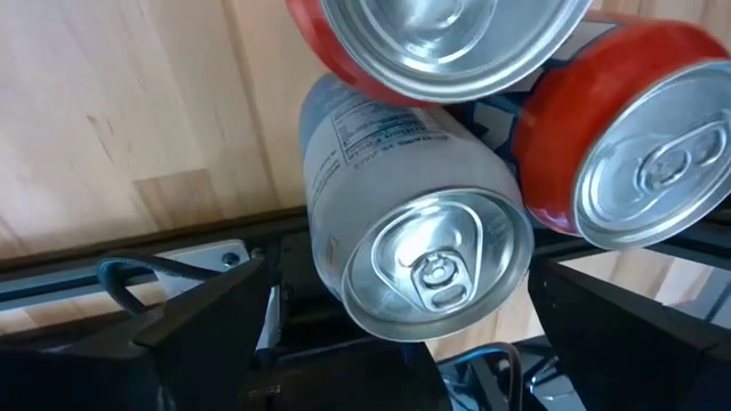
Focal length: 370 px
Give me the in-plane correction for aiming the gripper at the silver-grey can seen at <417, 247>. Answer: The move is 2 millimeters to the right and 14 millimeters up.
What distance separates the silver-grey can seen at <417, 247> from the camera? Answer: The silver-grey can seen at <417, 247> sits about 93 millimeters away.
